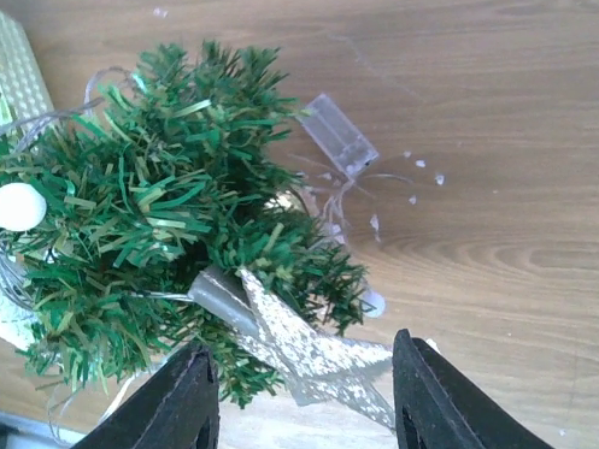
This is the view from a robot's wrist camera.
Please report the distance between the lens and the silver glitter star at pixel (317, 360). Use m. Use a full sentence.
The silver glitter star at pixel (317, 360) has a depth from the camera of 0.188 m.

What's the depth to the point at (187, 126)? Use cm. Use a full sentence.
The estimated depth of the point at (187, 126) from the camera is 18.8 cm.

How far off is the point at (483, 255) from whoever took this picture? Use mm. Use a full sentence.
In this image, the depth of the point at (483, 255) is roughly 363 mm.

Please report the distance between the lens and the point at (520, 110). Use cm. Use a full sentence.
From where the picture was taken, the point at (520, 110) is about 37.0 cm away.

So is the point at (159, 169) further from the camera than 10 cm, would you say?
Yep.

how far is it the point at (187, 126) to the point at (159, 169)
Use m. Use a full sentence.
The point at (159, 169) lies at a distance from the point at (187, 126) of about 0.022 m.

